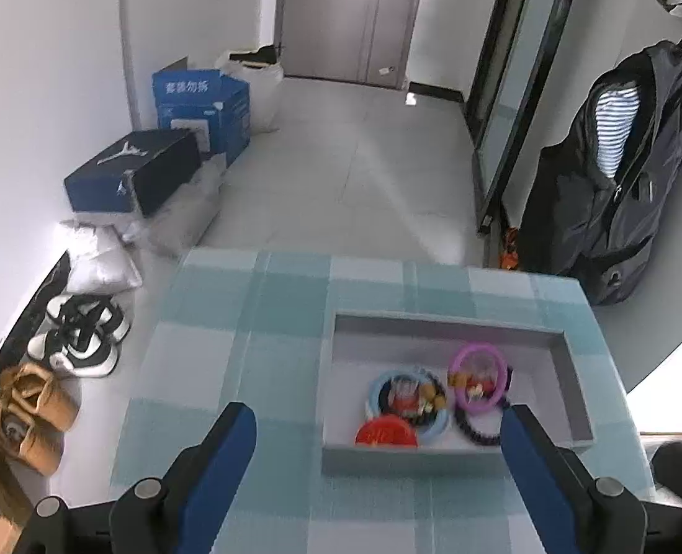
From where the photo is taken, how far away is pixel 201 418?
254 millimetres

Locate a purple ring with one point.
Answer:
[468, 351]

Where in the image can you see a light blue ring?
(373, 399)

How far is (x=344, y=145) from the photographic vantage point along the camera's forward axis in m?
1.53

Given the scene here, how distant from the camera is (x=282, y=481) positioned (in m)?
0.23

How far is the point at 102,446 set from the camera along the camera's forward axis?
596 millimetres

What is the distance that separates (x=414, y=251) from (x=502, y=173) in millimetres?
342

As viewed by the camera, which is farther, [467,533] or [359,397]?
[359,397]

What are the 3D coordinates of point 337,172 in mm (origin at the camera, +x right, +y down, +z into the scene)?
(-18, -382, 1361)

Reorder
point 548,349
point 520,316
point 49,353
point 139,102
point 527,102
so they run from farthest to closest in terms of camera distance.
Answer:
point 139,102 > point 527,102 > point 49,353 > point 520,316 > point 548,349

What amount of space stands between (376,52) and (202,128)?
141.0 cm

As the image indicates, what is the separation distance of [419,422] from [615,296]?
456 mm

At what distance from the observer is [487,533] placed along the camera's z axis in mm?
206

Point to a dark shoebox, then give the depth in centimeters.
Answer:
(134,174), 79.4 centimeters

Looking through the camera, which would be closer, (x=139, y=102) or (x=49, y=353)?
(x=49, y=353)

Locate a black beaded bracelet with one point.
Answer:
(475,435)

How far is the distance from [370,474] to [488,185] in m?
1.19

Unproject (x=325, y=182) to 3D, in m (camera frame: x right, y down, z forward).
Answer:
(-0.057, -0.328, 1.303)

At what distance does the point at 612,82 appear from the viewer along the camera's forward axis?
0.35 m

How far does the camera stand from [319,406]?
0.27m

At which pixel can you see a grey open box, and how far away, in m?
(566, 381), 0.242 m

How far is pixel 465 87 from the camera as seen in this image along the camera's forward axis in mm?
2093

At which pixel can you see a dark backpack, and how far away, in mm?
(619, 183), 405 mm
